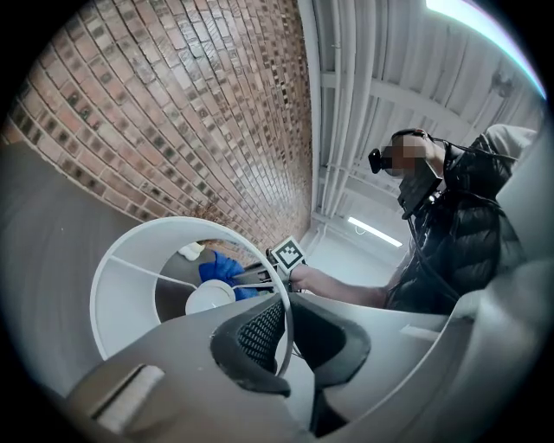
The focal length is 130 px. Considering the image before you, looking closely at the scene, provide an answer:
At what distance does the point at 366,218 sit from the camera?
2895 millimetres

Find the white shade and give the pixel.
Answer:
(126,295)

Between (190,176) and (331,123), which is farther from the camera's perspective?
(331,123)

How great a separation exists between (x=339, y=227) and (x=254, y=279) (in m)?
3.271

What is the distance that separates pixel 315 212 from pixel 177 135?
128.39 inches

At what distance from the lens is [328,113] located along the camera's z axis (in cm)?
149.5

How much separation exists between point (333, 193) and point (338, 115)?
4.791ft

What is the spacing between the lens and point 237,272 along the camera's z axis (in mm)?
312

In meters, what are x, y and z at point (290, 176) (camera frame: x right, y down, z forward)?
(0.120, -0.552, 1.489)

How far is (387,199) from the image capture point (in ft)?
6.397

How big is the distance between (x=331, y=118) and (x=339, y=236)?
9.695ft

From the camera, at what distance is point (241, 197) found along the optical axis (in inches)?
39.71

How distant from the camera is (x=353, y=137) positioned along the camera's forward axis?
1331mm

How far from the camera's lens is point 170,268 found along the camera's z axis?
12.89 inches

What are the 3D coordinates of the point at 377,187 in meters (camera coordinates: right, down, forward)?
(1.593, -0.582, 1.814)

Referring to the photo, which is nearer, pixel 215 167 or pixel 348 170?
pixel 215 167

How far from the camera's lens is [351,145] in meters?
1.422
